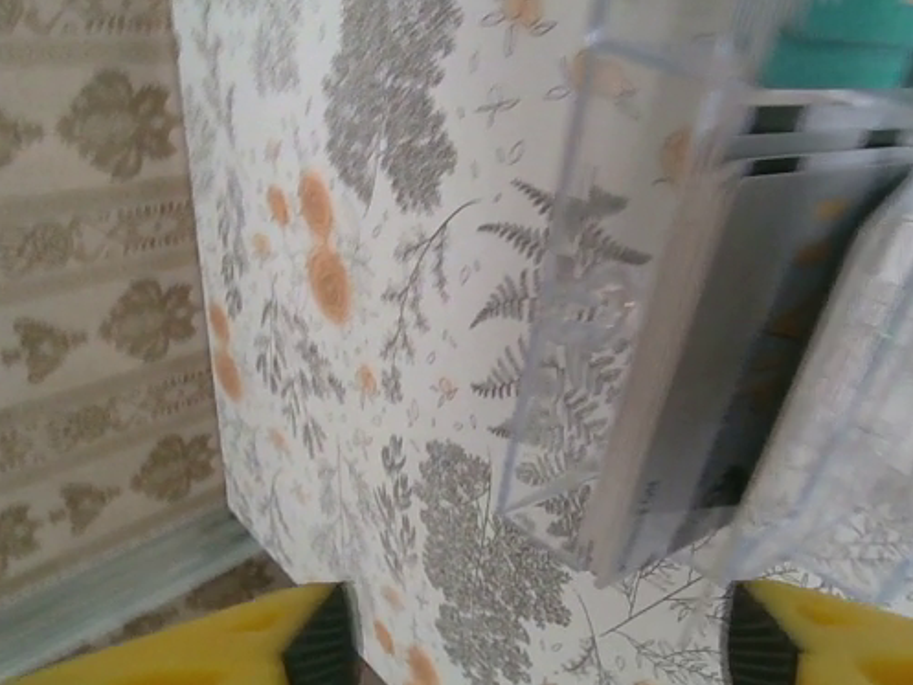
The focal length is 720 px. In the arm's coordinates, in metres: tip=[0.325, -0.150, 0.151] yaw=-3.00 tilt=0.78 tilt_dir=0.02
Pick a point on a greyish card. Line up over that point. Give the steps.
Greyish card: pixel (695, 390)
Where the gripper would land: (810, 417)
Error right in the image ≈ -0.008 m
Error up in the image ≈ 0.014 m
Image right, in the arm's axes = (cos(yaw), sin(yaw)) = (cos(-3.00), sin(-3.00)) = (-0.990, -0.141)
Image up, in the arm's axes = (-sin(yaw), cos(yaw)) = (0.141, -0.990)
Move = error right × image right + error up × image up = -0.008 × (-0.990, -0.141) + 0.014 × (0.141, -0.990) = (0.010, -0.013) m
New position = tip + move = (0.325, -0.150) + (0.010, -0.013) = (0.335, -0.163) m
Length of the move = √(0.010² + (-0.013)²) = 0.016 m
Lined up before the move (within 0.02 m)? 0.016 < 0.02, so yes
